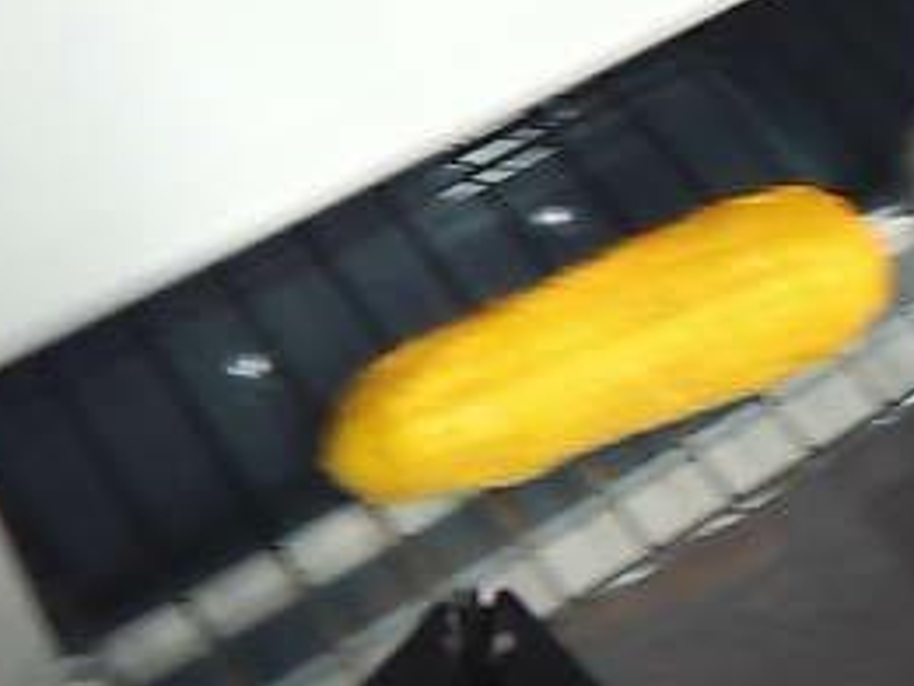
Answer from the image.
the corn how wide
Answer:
1.5 inches.
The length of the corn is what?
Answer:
5.4 inches.
